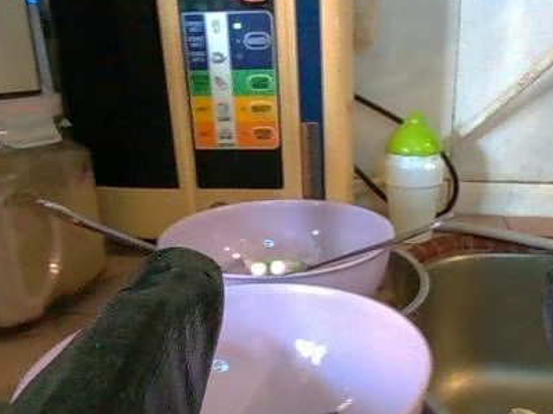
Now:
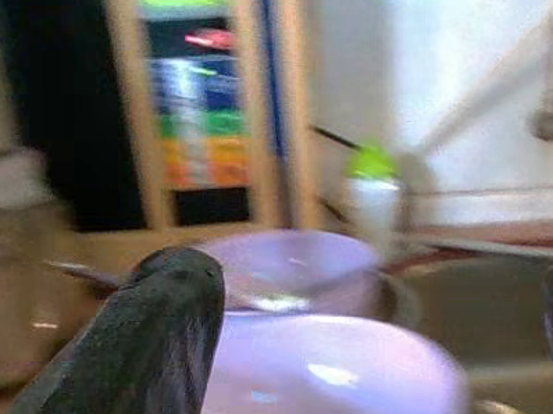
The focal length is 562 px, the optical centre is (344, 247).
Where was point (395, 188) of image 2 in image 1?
[436, 168]
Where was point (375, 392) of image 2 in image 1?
[356, 378]
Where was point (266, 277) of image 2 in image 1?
[279, 246]
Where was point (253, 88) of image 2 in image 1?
[291, 49]
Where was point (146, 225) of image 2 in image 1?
[172, 184]
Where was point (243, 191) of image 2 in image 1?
[273, 156]
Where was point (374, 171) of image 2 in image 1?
[415, 147]
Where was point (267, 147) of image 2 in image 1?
[301, 113]
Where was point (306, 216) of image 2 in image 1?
[337, 188]
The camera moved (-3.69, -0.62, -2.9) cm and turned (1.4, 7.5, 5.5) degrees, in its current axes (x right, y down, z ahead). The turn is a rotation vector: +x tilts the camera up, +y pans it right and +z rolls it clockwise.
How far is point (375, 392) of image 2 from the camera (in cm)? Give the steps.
In image 1: (356, 378)
Lens distortion: small
Corrected for the turn = (356, 378) rotated by (-1.4, -7.5, -5.5) degrees = (295, 395)
Shift in x = 295 - 375 = -80 px
Pixels from centre = 295 - 344 = -49 px
Depth = (focal length × move right - pixels from centre × move ahead) / shift = (562 × (-3.69) - (-49) × (-2.9)) / (-80) = (-2073.78 - 142.1) / (-80) = -2215.88 / (-80) = 27.7 cm
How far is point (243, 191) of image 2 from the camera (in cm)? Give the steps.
In image 1: (273, 156)
Lens distortion: small
Corrected for the turn = (273, 156) rotated by (-1.4, -7.5, -5.5) degrees = (189, 179)
Shift in x = 189 - 243 = -54 px
Pixels from centre = 189 - 344 = -155 px
Depth = (focal length × move right - pixels from centre × move ahead) / shift = (562 × (-3.69) - (-155) × (-2.9)) / (-54) = (-2073.78 - 449.5) / (-54) = -2523.28 / (-54) = 46.7 cm
